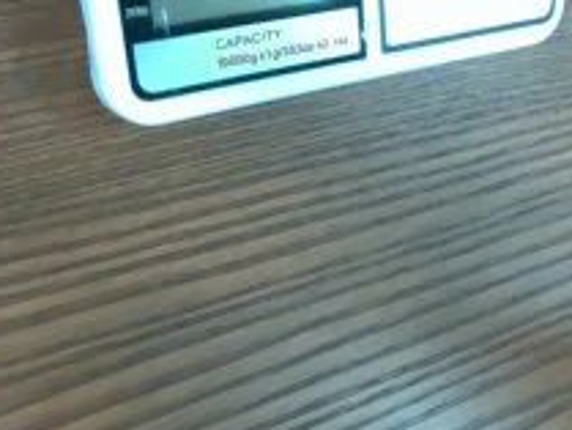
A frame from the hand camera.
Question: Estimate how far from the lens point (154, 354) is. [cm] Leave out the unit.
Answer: 24.3

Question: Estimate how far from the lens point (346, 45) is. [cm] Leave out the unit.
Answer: 23.9

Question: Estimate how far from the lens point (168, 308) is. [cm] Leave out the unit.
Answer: 24.3

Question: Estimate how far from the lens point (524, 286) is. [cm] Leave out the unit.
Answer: 30.8

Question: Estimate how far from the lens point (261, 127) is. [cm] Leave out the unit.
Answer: 24.8

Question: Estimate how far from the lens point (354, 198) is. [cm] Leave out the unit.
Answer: 26.7

